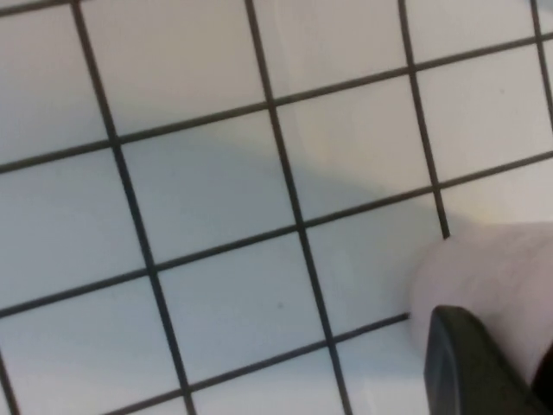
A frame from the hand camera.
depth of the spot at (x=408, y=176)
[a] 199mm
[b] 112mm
a

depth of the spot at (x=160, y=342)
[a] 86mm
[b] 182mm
b

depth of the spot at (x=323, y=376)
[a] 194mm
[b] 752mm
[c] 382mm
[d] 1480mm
a

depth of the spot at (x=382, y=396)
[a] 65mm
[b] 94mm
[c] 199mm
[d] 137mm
c

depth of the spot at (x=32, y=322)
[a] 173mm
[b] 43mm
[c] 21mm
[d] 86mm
a

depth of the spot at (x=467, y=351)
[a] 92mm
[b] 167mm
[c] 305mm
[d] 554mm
a

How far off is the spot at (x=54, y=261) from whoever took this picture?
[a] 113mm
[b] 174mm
b

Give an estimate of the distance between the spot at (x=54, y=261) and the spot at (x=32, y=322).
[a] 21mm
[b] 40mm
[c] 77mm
a

